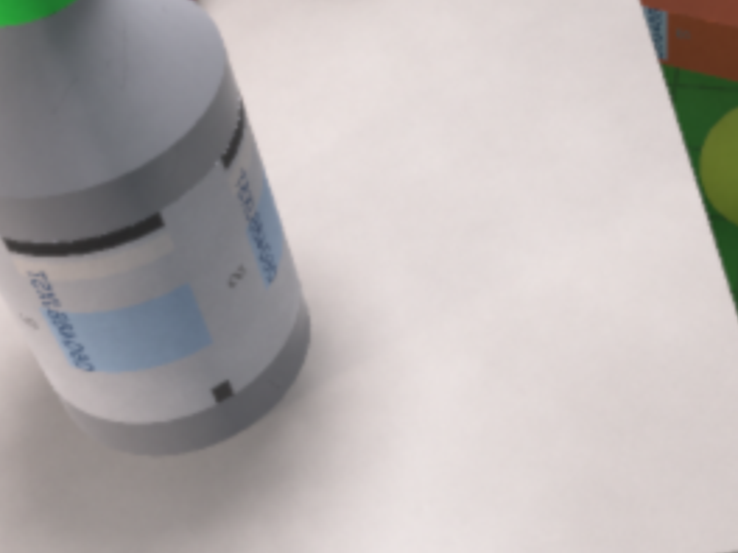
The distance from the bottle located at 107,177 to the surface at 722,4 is 0.618 meters.
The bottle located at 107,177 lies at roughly 0.284 meters from the camera.
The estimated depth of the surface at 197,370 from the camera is 0.335 meters.
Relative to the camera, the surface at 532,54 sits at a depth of 0.427 meters.
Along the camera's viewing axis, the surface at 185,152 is 0.292 meters out.
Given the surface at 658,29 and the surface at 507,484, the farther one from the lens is the surface at 658,29.
